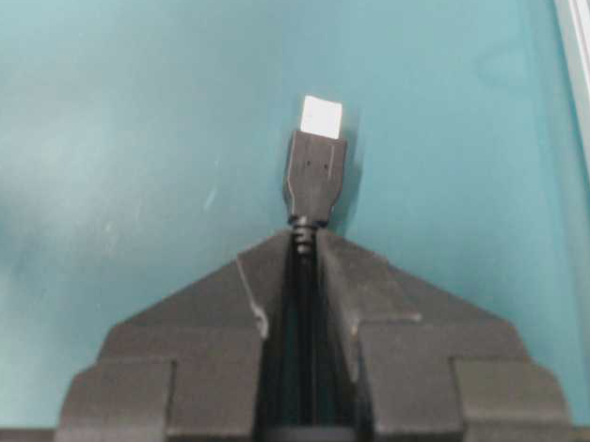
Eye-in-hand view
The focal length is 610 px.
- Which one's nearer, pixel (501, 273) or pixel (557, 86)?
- pixel (501, 273)
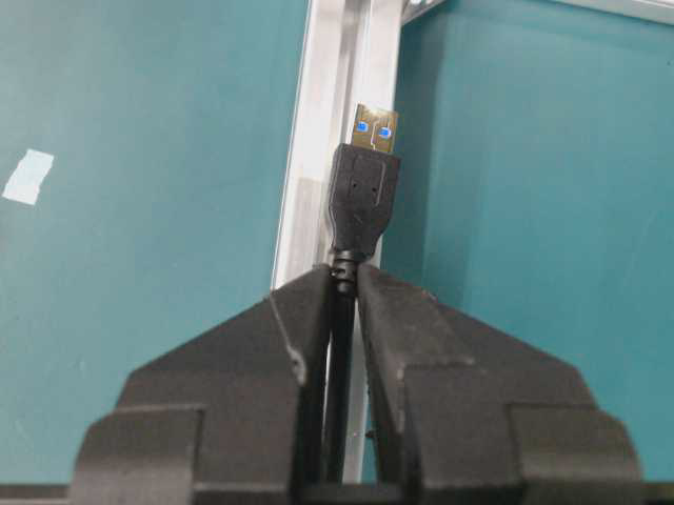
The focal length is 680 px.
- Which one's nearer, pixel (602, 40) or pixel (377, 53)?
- pixel (377, 53)
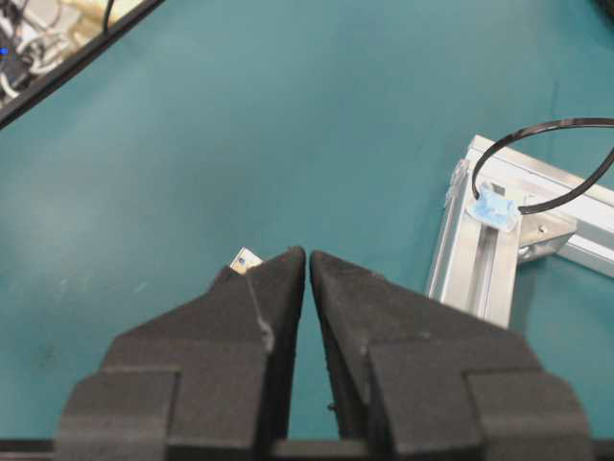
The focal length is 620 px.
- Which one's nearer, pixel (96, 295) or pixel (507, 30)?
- pixel (96, 295)
